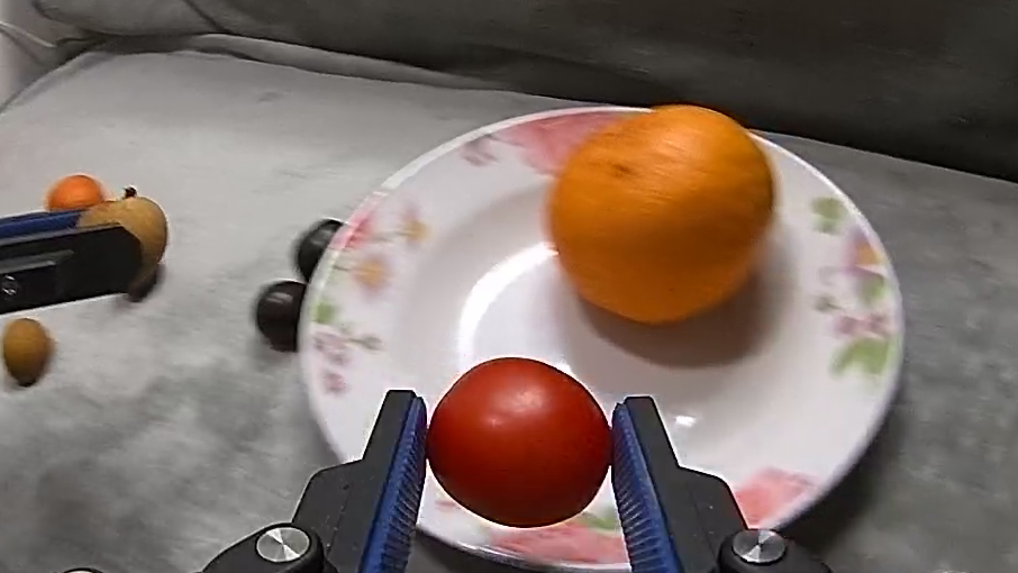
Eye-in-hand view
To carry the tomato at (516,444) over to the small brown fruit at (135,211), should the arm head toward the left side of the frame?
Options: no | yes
yes

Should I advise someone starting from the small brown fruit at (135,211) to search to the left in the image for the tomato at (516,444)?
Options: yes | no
no

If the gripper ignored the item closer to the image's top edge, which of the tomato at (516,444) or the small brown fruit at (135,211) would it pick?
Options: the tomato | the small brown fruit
the tomato

